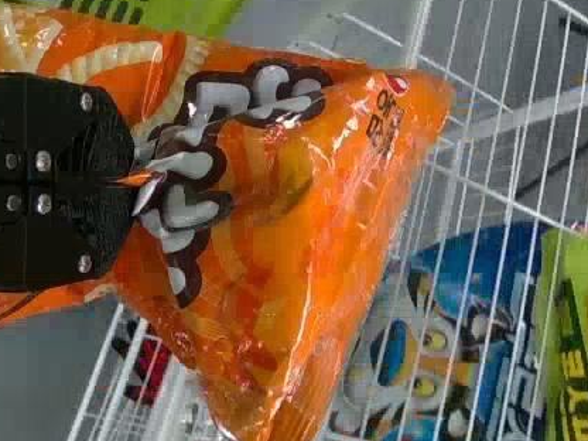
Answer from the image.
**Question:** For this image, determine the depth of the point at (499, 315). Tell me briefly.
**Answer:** Approximately 43.9cm.

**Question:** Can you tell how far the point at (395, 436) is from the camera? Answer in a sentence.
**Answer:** I'd estimate 44.3cm.

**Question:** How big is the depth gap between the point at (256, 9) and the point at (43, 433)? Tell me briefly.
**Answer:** By about 25.4cm.

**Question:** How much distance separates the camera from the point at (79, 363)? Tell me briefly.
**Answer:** About 113.7cm.

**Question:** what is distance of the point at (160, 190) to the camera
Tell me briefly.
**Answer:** Approximately 16.0cm.

